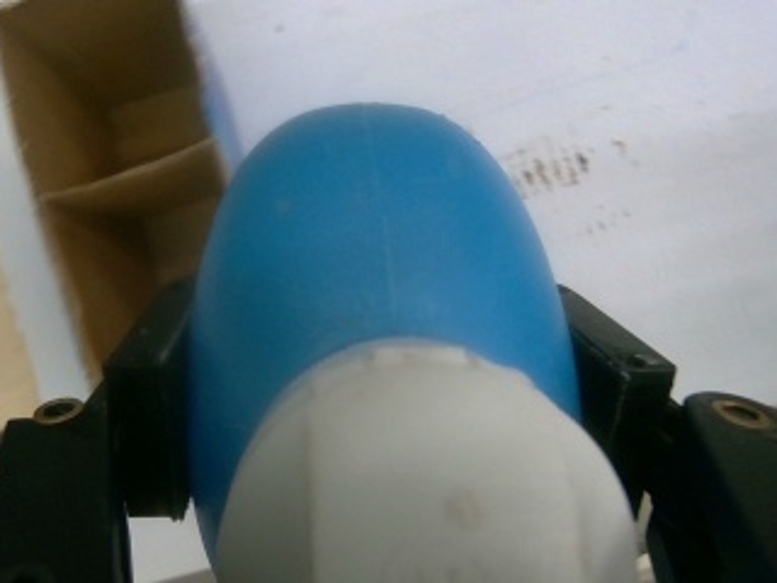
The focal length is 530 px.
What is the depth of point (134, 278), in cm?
37.1
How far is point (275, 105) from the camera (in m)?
0.427
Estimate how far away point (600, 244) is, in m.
0.428
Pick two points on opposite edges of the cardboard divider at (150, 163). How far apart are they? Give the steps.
Physical size ≈ 9.8 cm
Edges: (34, 194), (215, 147)
Size in the image = √((215 - 34)² + (194 - 147)²) = 187 px
